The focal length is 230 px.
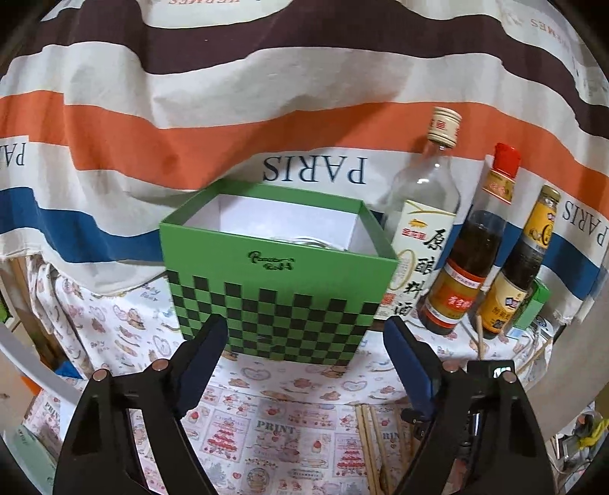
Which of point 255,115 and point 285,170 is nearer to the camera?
point 255,115

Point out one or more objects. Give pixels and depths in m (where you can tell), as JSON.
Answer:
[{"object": "clear bottle", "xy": [426, 213]}, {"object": "green box", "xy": [267, 274], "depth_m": 0.161}]

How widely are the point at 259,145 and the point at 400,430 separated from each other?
17.13 inches

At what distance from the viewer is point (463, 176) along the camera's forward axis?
0.197 meters

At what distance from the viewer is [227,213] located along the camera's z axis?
278mm

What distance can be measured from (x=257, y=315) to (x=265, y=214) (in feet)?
0.445

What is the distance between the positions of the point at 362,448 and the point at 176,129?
45.2cm

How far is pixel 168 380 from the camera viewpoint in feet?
0.210

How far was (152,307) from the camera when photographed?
0.234 metres

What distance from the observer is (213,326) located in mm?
98

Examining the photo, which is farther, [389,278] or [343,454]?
[343,454]

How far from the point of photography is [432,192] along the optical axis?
183mm

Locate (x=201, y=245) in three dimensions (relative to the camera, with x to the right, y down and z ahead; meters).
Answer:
(-0.070, -0.006, 0.151)

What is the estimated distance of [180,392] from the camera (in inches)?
2.42

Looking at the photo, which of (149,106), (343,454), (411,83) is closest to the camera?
(149,106)

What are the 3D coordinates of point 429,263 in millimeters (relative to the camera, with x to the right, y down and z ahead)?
(130, 9, 215)

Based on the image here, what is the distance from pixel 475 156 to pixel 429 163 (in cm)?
6.9

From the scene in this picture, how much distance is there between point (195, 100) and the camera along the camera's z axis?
156mm
